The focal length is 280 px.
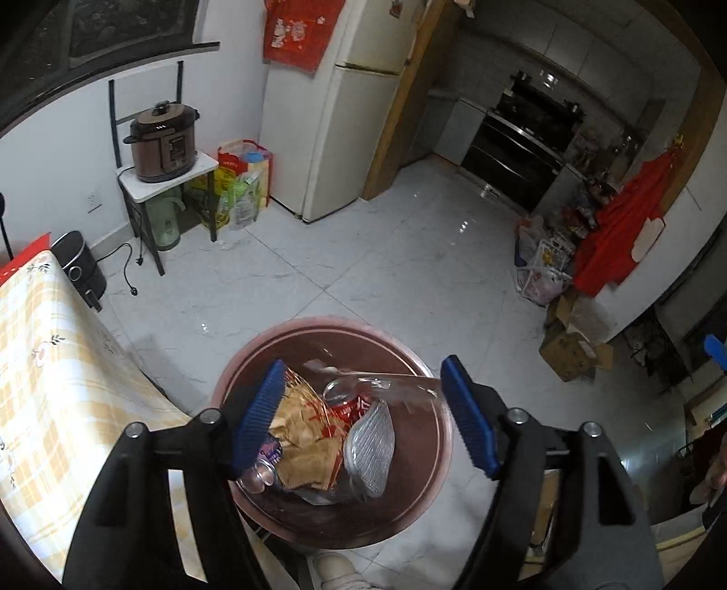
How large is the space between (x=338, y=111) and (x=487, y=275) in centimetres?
132.0

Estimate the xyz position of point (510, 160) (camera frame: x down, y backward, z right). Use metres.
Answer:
(-1.296, -2.293, 1.455)

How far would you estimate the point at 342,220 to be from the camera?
1.607 metres

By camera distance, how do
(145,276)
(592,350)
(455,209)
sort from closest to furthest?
(145,276) < (592,350) < (455,209)

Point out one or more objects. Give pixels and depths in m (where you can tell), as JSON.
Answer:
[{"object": "wrappers", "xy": [309, 449], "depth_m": 0.245}, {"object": "worktop", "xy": [55, 386]}, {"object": "floor", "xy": [386, 272], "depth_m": 1.440}, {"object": "bin", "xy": [427, 463], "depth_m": 0.273}, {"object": "fridge", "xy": [346, 114], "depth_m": 1.073}, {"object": "can", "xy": [350, 404], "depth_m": 0.328}]

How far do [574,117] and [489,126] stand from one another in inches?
41.95

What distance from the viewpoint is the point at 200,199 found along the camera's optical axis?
1.171 metres

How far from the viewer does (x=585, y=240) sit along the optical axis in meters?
1.372

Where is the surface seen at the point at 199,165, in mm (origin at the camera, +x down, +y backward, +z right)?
(-510, -909, -665)

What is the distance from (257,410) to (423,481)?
0.865ft

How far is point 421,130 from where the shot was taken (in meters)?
2.069

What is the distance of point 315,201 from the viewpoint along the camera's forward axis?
1386mm

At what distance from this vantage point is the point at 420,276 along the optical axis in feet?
4.912

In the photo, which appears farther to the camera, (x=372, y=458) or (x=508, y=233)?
(x=508, y=233)

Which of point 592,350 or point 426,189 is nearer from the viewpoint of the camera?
point 592,350

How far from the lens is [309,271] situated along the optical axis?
4.285 feet

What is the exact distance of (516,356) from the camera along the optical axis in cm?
133.1

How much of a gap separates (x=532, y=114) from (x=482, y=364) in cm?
272.8
